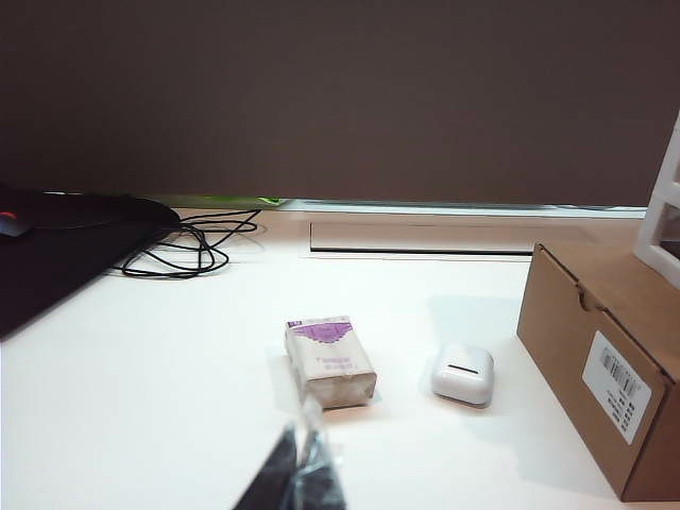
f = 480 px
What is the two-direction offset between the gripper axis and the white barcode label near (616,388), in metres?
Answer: 0.172 m right, 0.135 m down
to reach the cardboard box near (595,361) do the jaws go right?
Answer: Yes
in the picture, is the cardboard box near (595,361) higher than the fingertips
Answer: Yes
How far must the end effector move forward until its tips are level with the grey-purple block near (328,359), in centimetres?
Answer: 20.5 cm
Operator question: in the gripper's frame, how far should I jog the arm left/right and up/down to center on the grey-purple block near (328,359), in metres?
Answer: 0.007 m left, 0.156 m down
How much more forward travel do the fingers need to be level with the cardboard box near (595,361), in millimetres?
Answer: 182 mm
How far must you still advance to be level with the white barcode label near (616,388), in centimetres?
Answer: 15.8 cm
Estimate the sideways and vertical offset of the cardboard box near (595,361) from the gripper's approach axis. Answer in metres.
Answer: 0.169 m right, 0.136 m down
